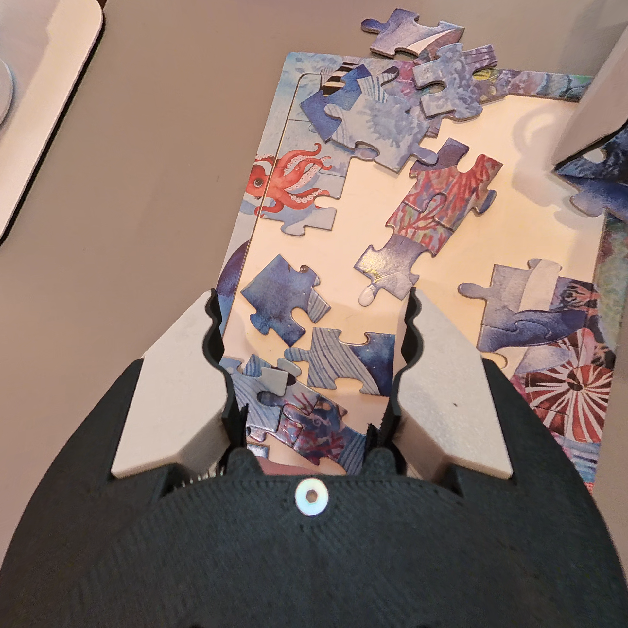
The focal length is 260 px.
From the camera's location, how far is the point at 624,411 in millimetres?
128

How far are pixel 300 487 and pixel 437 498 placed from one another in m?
0.026

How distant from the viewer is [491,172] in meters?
0.150

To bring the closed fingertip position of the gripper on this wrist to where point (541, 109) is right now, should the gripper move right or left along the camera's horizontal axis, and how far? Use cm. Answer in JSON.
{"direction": "right", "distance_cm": 13.0}

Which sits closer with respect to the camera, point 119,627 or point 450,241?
point 119,627

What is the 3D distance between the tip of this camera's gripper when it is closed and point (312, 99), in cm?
12.6

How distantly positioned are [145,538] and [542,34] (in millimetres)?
283

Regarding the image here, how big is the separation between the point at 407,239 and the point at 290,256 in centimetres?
7.0

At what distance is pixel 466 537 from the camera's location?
0.044 meters

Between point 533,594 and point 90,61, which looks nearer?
point 533,594

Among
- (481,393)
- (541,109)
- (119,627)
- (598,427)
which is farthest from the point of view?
(541,109)

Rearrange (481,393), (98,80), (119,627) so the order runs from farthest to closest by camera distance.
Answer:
(98,80) > (481,393) > (119,627)

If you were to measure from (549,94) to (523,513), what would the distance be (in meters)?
0.214

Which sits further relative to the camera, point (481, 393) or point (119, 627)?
point (481, 393)

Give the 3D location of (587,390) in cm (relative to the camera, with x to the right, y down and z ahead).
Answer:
(13.6, 3.8, 13.1)

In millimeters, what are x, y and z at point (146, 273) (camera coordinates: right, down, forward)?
(-111, -27, 175)

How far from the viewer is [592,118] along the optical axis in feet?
0.353

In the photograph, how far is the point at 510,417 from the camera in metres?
0.068

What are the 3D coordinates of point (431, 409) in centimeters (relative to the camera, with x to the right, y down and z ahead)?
(3.1, 2.5, 7.0)

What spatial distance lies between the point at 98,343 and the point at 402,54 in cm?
27.2

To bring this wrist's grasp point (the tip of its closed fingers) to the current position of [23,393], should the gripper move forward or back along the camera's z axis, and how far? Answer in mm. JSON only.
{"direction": "forward", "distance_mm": 25}

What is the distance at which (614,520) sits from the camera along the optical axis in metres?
0.123

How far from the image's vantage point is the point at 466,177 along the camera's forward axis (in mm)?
151

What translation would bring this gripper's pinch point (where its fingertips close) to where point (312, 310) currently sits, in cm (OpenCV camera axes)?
(-0.1, 1.3, 0.4)

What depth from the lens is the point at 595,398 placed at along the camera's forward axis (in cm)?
13.0

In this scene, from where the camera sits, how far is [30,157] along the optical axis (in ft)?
0.645

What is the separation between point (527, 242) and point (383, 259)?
0.077 m
